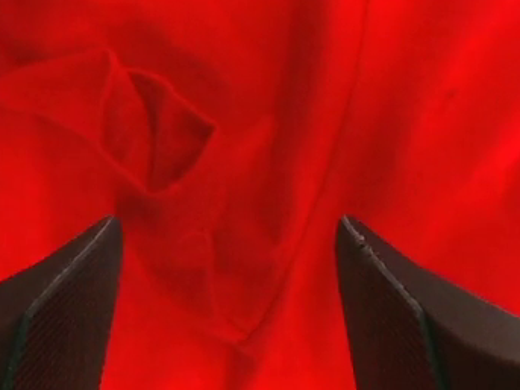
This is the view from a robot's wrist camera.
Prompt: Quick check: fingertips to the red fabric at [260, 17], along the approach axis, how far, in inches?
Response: 2.8in

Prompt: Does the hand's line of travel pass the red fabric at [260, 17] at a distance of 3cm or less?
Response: Yes

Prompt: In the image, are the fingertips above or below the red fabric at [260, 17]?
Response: Below

